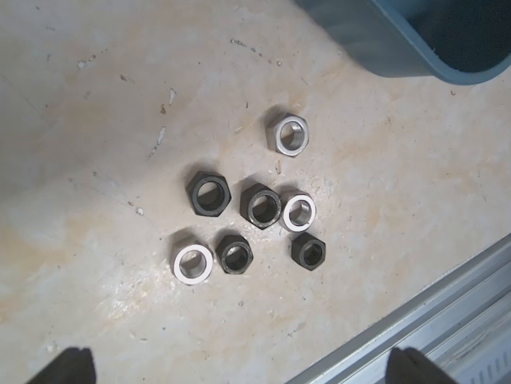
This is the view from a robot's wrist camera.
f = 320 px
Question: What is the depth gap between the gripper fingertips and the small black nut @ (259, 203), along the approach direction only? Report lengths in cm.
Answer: 11.3 centimeters.

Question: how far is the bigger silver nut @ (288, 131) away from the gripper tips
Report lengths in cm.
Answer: 13.9 centimeters.

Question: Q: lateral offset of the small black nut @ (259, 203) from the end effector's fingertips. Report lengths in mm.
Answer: 19 millimeters right.

